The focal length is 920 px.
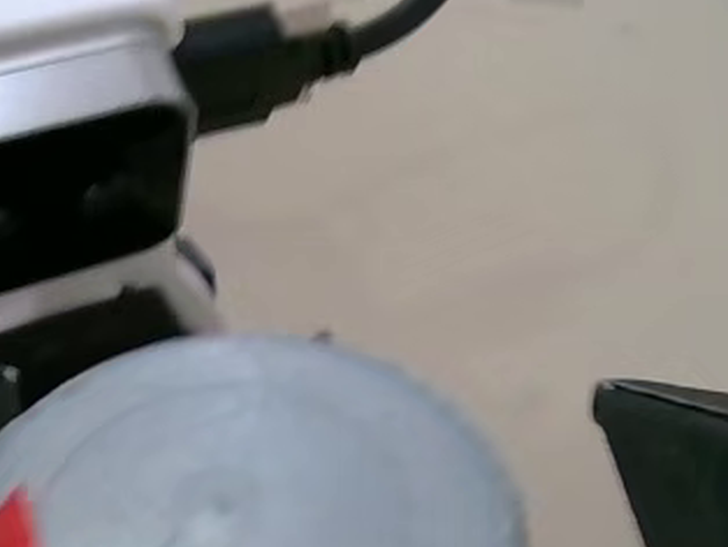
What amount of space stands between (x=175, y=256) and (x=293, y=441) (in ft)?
0.25

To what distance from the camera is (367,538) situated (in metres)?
0.08

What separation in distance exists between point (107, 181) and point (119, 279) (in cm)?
2.7

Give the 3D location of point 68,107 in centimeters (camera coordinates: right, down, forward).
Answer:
(-3.7, -2.1, 11.0)

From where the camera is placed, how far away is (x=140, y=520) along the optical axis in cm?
7.0

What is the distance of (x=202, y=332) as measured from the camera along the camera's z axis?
15.9cm

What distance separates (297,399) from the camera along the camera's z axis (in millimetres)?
84

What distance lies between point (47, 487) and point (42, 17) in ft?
0.21

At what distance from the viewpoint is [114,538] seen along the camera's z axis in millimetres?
68

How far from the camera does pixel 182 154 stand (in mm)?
128

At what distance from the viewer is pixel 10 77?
0.11 metres

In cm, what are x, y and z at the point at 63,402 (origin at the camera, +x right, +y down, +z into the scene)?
(-2.7, 1.2, 7.9)

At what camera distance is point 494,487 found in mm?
84

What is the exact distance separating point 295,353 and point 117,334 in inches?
2.45

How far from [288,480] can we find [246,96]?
0.08 metres

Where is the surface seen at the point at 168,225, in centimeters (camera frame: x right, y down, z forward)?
(-3.1, -0.7, 14.1)

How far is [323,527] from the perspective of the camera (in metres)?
0.08
